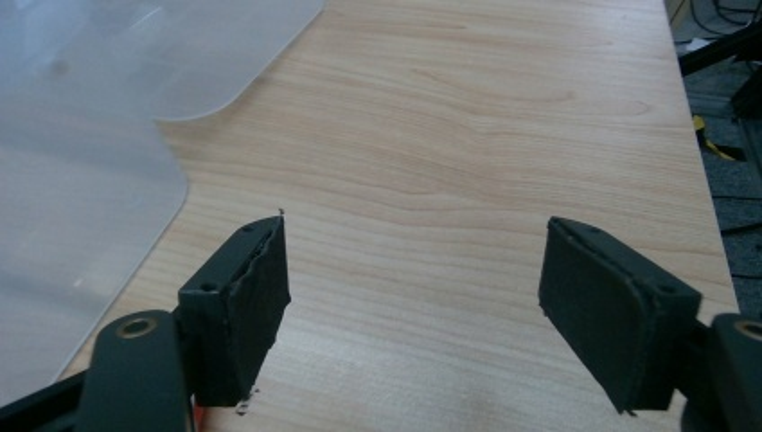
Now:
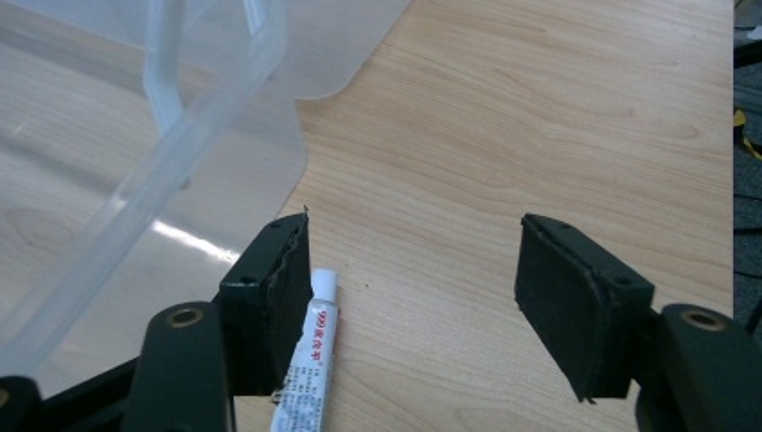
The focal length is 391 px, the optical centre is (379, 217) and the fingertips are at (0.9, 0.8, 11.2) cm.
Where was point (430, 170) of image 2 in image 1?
[338, 184]
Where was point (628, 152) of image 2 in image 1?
[573, 136]
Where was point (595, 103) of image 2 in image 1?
[529, 90]
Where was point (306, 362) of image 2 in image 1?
out of view
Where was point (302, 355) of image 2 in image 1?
out of view
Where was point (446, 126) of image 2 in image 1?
[357, 134]
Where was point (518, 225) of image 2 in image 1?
[450, 237]
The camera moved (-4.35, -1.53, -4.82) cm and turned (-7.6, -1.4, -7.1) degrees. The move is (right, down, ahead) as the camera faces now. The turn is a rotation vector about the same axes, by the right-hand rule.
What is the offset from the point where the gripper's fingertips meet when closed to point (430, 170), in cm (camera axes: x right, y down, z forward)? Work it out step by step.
In image 1: (338, 184)
Lens distortion: small
Corrected for the turn = (338, 184) rotated by (7.6, 1.4, 7.1) degrees = (355, 127)
Disparity in x = 355 - 430 = -75 px
Pixels from centre = 355 - 379 = -24 px
Depth = (focal length · move right - pixels from centre · move ahead) / disparity = (391 · (-4.35) - (-24) · (-4.82)) / (-75) = (-1700.85 - 115.68) / (-75) = -1816.53 / (-75) = 24.2 cm
Right of the camera = (x - centre x) · depth / focal length = (430 - 379) · 24.2 / 391 = 3.2 cm
Down from the camera = (y - centre y) · depth / focal length = (170 - 217) · 24.2 / 391 = -2.9 cm
Offset = (right, down, depth) - fingertips = (3.2, -2.9, 24.2) - (0.9, 0.8, 11.2) = (2.3, -3.7, 13.0) cm
Would closing now pinch that exact spot? no
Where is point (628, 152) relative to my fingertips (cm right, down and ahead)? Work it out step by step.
In image 1: (573, 136)
Lens distortion: small
Corrected for the turn = (573, 136) rotated by (7.6, 1.4, 7.1) degrees = (604, 106)
Disparity in y = 106 - 152 = -46 px
Pixels from centre = 106 - 217 = -111 px
Depth = (focal length · move down - pixels from centre · move ahead) / disparity = (391 · (-1.53) - (-111) · (-4.82)) / (-46) = (-598.23 - 535.02) / (-46) = -1133.25 / (-46) = 24.6 cm
Right of the camera = (x - centre x) · depth / focal length = (628 - 379) · 24.6 / 391 = 15.7 cm
Down from the camera = (y - centre y) · depth / focal length = (152 - 217) · 24.6 / 391 = -4.1 cm
Offset = (right, down, depth) - fingertips = (15.7, -4.1, 24.6) - (0.9, 0.8, 11.2) = (14.8, -4.9, 13.4) cm
Would closing now pinch that exact spot? no
